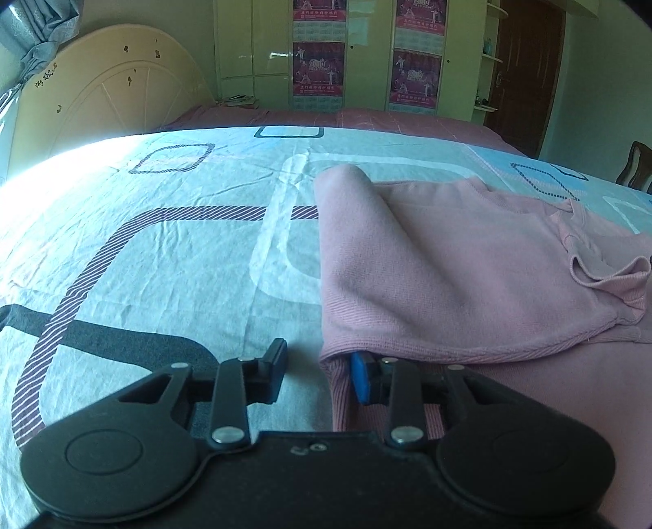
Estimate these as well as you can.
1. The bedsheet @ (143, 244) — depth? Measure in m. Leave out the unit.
0.224
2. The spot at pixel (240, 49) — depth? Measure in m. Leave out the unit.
1.799
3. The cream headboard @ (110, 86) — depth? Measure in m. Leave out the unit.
0.816
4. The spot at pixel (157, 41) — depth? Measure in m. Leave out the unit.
1.005
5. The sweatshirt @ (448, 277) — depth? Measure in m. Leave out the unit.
0.192
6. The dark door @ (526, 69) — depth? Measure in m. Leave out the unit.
1.993
